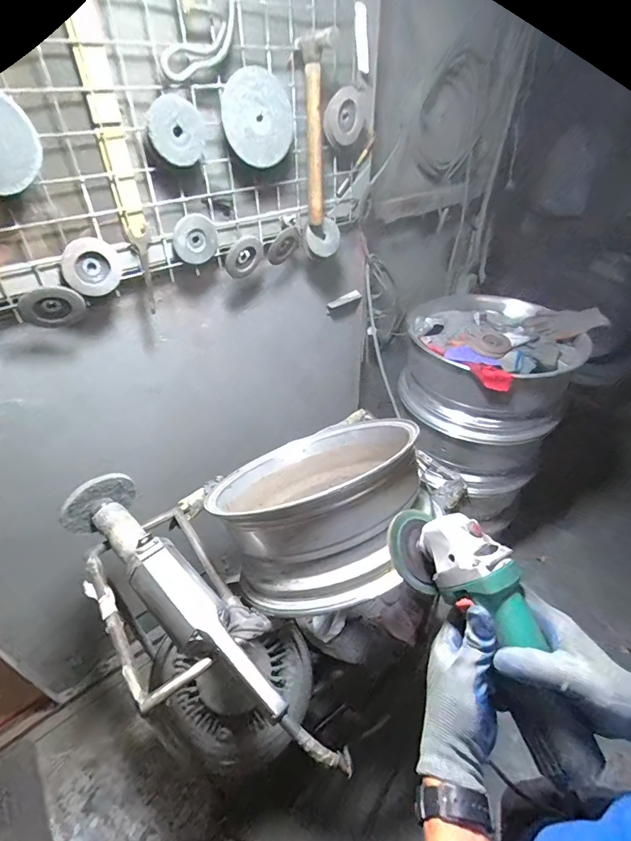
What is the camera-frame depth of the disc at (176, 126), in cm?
69.0
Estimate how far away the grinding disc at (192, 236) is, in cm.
80.7
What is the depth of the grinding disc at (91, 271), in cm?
71.9
